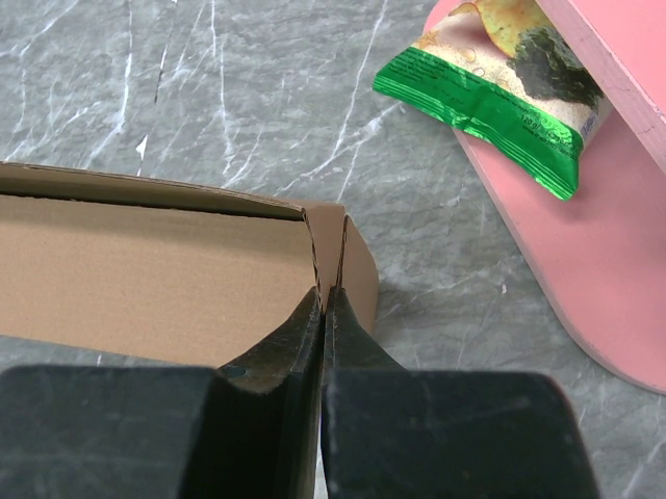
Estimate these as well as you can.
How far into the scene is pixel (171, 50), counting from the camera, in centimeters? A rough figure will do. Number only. 44
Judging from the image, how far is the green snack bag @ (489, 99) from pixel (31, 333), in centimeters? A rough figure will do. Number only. 29
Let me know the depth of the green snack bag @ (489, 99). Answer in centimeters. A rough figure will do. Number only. 28
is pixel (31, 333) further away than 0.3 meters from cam No
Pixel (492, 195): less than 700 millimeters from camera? Yes
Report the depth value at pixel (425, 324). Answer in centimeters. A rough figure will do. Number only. 32
